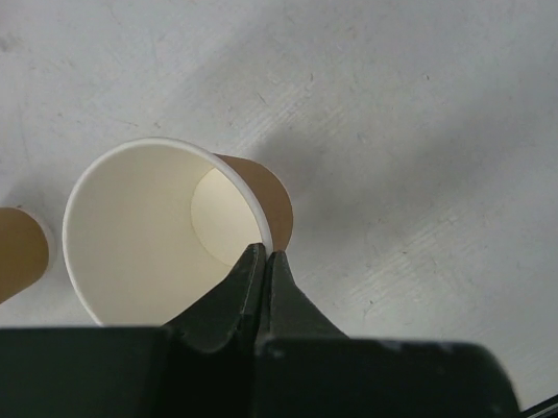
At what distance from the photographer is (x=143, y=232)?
0.642ft

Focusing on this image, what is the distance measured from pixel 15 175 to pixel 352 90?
27.2cm

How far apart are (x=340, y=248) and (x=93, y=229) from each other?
0.543 ft

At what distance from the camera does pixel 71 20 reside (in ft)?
0.96

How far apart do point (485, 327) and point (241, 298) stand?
0.787 feet

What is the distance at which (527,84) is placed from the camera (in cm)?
24.2

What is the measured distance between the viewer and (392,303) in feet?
0.93

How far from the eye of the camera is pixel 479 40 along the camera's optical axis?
24.3 centimetres

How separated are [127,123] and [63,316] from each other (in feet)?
0.57

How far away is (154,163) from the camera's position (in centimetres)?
17.6

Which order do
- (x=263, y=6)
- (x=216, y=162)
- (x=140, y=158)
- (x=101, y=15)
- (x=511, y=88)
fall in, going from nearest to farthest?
1. (x=216, y=162)
2. (x=140, y=158)
3. (x=511, y=88)
4. (x=263, y=6)
5. (x=101, y=15)

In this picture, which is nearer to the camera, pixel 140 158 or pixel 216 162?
pixel 216 162

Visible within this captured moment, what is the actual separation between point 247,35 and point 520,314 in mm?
258

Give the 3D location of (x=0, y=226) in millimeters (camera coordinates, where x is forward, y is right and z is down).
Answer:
(286, -196, 12)

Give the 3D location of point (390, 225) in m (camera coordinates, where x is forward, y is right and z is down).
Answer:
(0.274, 0.075, 0.011)

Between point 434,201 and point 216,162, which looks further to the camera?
point 434,201

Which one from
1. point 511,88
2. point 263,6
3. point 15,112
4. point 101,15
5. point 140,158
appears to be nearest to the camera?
point 140,158

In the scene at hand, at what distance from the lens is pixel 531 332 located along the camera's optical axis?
0.879ft

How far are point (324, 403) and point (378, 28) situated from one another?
10.36 inches

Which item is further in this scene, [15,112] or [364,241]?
[15,112]

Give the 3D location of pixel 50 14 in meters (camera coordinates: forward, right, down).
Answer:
(0.296, -0.166, -0.142)

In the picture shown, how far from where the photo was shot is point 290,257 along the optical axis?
29.2 cm

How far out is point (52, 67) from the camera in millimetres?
304
